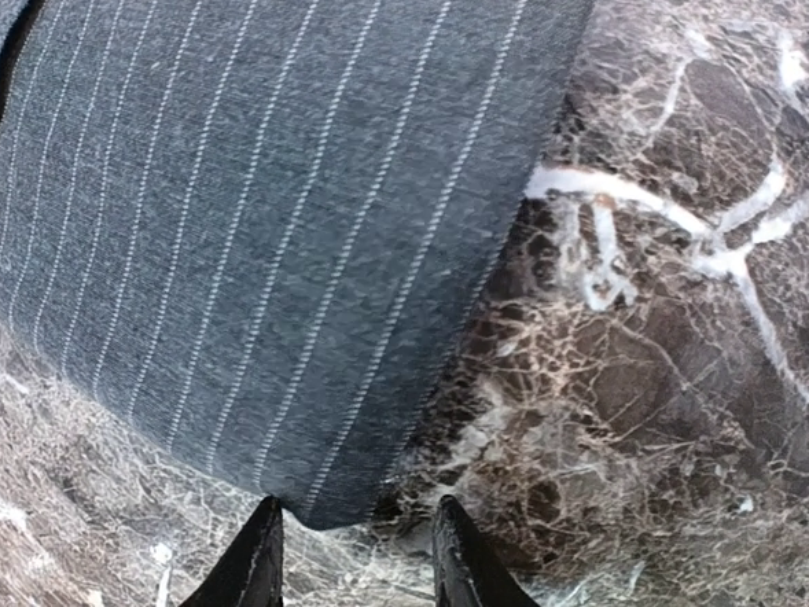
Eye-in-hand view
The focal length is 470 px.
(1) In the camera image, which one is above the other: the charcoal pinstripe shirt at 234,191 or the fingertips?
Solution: The charcoal pinstripe shirt at 234,191 appears above the fingertips in the camera image.
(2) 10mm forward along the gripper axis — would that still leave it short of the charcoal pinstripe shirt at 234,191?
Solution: yes
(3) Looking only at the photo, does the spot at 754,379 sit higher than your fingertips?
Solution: Yes.
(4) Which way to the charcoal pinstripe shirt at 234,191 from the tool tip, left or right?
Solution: That's left.
